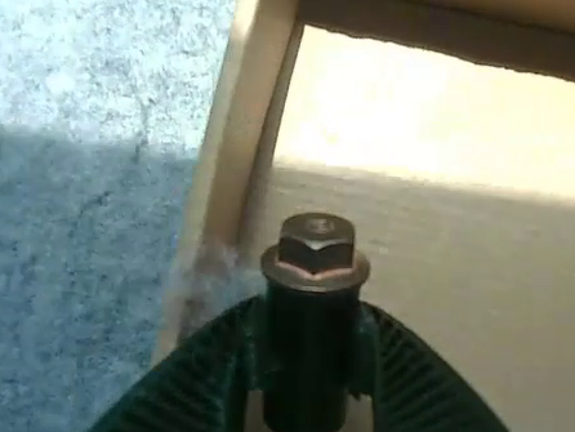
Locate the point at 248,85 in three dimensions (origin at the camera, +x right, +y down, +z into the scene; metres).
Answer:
(-0.009, -0.030, 0.133)

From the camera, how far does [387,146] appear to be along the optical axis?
0.171 m

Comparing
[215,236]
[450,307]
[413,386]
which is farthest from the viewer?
[450,307]

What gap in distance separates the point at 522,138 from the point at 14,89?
151 mm

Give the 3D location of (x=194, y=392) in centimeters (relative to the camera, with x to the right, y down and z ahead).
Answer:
(-1.5, 2.9, 9.9)

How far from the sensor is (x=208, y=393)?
0.323ft

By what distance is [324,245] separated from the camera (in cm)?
10.7

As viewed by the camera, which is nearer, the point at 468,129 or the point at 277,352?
the point at 277,352

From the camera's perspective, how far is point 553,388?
16.5 cm

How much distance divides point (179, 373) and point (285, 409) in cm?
2.9

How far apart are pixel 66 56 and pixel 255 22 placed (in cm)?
7.7

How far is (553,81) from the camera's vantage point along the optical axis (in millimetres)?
172

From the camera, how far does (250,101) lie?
14.0cm

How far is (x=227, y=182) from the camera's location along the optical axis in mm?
136

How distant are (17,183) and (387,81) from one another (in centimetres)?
11.1

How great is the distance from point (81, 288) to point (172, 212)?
33mm

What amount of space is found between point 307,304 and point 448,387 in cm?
3.0

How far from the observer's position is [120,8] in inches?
7.04

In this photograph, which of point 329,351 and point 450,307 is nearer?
point 329,351

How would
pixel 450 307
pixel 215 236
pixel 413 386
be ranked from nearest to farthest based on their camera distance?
pixel 413 386
pixel 215 236
pixel 450 307

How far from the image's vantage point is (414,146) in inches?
6.74

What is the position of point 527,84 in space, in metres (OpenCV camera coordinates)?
(0.073, -0.040, 0.172)
